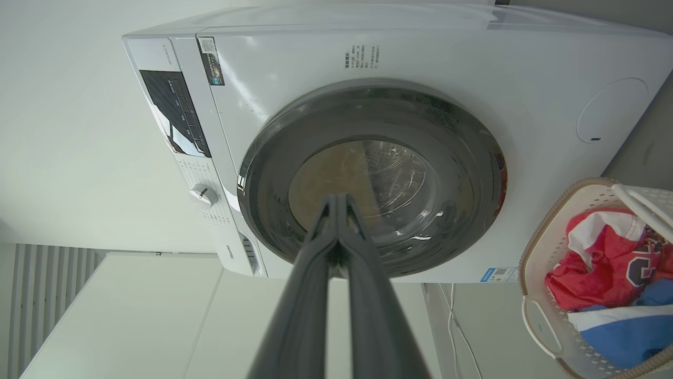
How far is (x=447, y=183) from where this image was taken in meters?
0.46

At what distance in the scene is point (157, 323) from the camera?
1197 mm

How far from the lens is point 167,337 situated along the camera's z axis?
1149 mm

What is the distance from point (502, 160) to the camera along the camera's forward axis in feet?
1.31

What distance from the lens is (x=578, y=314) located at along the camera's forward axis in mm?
403

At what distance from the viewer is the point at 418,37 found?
336 mm

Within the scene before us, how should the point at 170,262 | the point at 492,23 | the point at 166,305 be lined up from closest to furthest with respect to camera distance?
the point at 492,23 → the point at 166,305 → the point at 170,262

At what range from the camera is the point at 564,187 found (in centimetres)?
48.6

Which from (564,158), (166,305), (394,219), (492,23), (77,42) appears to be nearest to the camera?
(492,23)

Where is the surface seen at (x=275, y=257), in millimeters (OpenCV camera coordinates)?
(-145, 175, 641)

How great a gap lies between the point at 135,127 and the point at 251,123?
955 millimetres

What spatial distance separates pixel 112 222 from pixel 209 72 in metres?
1.55

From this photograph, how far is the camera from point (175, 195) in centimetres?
129.7

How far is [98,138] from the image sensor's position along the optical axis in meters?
1.10

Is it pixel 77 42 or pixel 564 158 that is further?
pixel 77 42

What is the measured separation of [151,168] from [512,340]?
5.146 ft

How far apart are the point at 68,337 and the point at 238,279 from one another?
814 millimetres

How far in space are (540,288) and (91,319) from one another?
1815 millimetres

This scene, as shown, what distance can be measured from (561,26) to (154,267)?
6.081 feet

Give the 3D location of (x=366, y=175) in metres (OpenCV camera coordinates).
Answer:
(0.067, -0.024, 0.536)

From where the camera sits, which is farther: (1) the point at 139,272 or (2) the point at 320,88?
(1) the point at 139,272

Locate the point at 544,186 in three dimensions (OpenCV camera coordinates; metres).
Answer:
(0.402, 0.000, 0.485)

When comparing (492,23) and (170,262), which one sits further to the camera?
(170,262)
